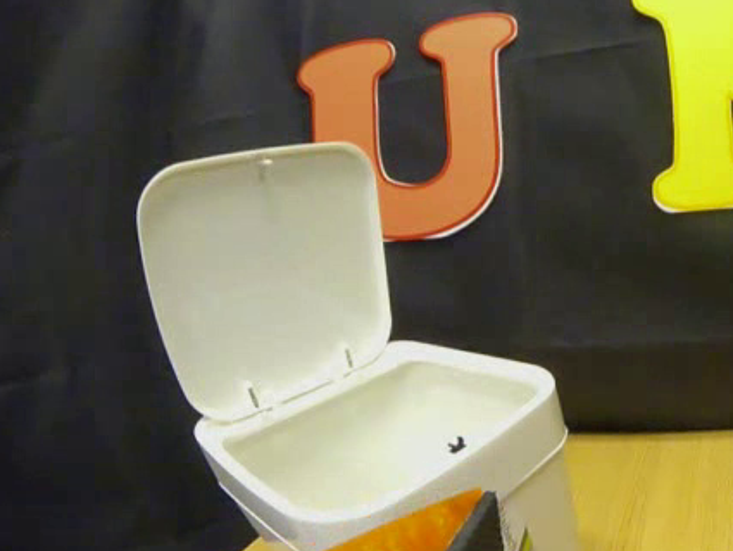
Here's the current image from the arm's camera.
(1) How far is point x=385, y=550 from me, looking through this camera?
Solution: 12 cm.
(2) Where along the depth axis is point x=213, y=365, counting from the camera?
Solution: 37 cm.
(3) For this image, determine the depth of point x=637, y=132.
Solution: 49 cm.
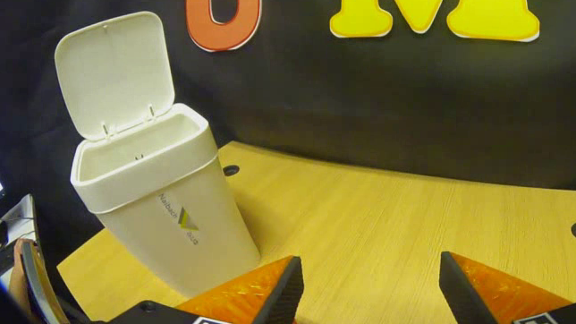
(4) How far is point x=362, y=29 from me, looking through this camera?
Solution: 42 cm.
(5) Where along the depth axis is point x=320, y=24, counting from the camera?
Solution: 47 cm.
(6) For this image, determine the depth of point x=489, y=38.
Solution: 31 cm.
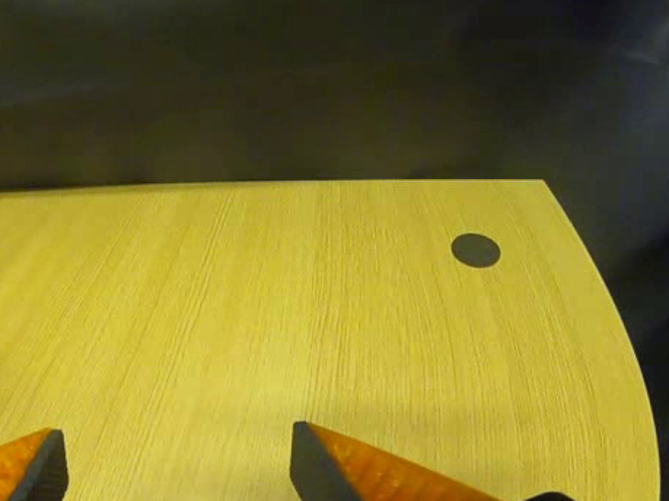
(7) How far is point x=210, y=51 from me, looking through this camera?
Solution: 41 cm.
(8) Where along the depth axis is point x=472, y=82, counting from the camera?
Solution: 45 cm.
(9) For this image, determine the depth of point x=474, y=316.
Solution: 42 cm.
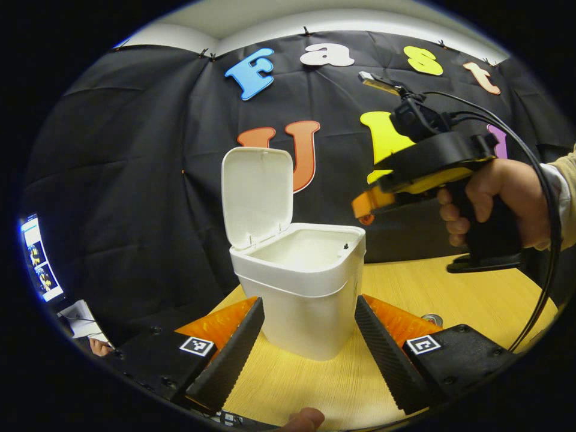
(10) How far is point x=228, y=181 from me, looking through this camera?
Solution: 28 cm.
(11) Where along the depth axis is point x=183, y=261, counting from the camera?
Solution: 73 cm.
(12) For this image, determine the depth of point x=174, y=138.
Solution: 67 cm.
